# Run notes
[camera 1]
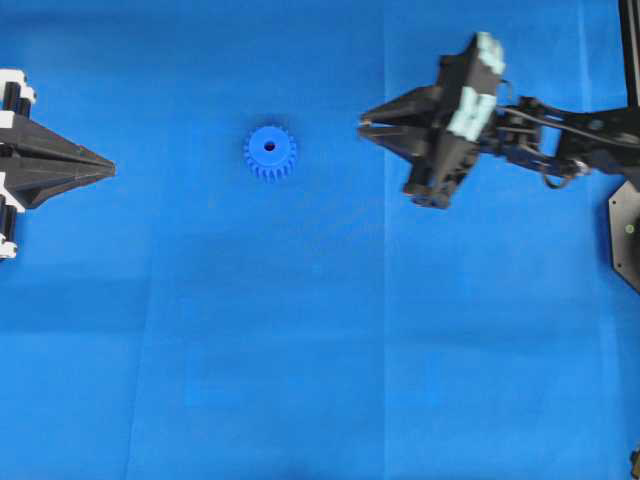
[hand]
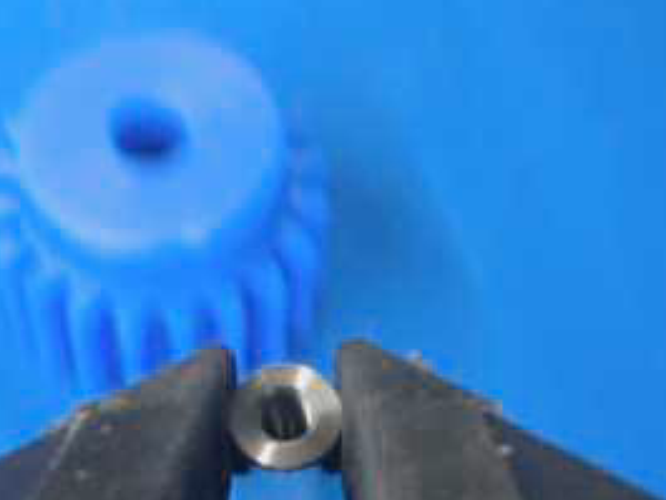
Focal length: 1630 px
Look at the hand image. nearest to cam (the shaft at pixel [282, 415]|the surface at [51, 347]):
The shaft at pixel [282, 415]
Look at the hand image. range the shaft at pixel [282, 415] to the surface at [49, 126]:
14.8 cm
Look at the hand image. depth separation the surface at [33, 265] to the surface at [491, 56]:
7.0 cm
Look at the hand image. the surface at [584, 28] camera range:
37.2 cm
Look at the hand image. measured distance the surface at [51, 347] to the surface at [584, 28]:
14.5 cm
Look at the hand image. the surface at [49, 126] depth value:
29.4 cm
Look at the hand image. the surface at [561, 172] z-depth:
34.8 cm
